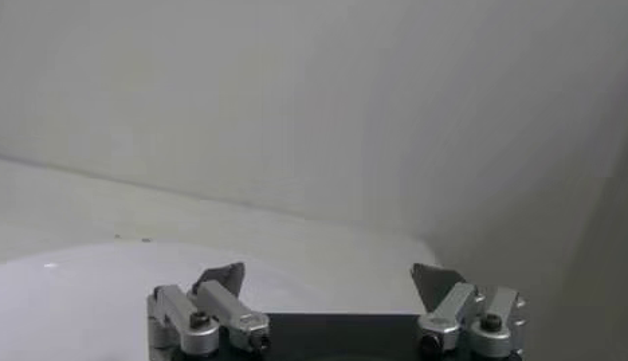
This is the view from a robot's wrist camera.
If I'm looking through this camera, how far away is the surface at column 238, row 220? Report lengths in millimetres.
562 millimetres
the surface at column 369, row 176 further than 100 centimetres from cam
no
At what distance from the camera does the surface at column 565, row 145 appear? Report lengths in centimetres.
57.8 centimetres
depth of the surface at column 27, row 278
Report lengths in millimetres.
333 millimetres
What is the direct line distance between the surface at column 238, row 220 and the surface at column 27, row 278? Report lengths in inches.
10.3 inches
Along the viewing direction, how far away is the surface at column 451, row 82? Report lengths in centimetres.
55.6 centimetres
